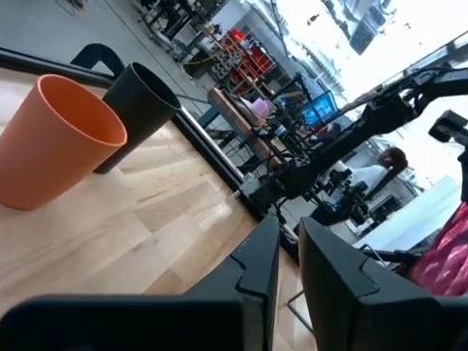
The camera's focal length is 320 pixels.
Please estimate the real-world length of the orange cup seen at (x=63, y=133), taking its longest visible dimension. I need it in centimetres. 11.7
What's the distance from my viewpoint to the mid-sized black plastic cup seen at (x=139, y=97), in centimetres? 34.6
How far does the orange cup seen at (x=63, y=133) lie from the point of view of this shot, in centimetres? 22.7
